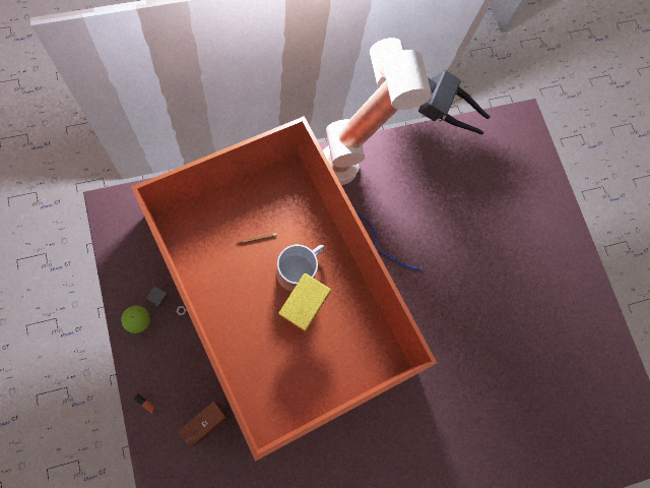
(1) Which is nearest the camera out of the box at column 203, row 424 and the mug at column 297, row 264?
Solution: box
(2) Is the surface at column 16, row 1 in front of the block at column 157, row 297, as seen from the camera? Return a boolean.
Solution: False
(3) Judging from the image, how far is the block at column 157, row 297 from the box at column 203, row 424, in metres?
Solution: 0.33
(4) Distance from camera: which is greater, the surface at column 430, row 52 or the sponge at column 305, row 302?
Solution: surface at column 430, row 52
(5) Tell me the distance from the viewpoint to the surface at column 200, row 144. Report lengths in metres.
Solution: 2.03
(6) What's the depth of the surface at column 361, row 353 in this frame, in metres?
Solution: 1.32
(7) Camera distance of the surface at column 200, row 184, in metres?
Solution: 1.33
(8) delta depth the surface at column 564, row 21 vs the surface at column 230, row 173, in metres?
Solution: 1.17
